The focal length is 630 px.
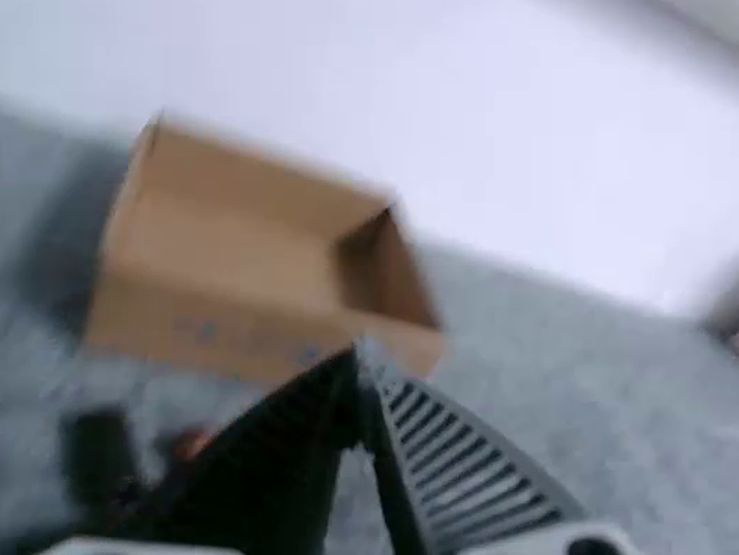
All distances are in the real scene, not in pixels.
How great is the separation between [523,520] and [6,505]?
181mm

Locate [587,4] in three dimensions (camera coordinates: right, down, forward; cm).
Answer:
(15.0, -18.8, 42.6)

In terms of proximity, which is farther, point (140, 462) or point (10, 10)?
point (10, 10)

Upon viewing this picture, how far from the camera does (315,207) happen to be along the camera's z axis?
406mm

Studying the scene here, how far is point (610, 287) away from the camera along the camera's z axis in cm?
57.6

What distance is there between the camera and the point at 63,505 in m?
0.207

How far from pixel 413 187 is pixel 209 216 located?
0.165m

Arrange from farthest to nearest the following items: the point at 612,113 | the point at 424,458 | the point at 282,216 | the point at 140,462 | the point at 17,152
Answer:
the point at 612,113, the point at 282,216, the point at 17,152, the point at 140,462, the point at 424,458

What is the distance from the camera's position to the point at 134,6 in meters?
0.381

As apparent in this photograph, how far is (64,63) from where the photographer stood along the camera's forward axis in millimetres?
393

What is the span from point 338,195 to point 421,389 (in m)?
0.302

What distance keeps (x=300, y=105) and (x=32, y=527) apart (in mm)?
309

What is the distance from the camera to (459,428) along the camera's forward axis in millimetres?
100

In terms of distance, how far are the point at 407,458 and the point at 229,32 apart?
0.365 meters

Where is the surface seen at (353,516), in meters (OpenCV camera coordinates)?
(-0.006, 0.095, 0.252)

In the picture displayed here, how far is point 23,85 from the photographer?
15.62 inches

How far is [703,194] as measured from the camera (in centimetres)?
53.4

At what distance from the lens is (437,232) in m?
0.508

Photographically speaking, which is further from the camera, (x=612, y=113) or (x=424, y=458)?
(x=612, y=113)

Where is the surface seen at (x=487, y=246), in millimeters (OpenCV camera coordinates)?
(99, -26, 524)

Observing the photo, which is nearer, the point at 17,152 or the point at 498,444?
the point at 498,444

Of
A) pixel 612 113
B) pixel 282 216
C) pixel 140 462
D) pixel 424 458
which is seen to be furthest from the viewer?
pixel 612 113

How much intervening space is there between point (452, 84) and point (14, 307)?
1.006 ft
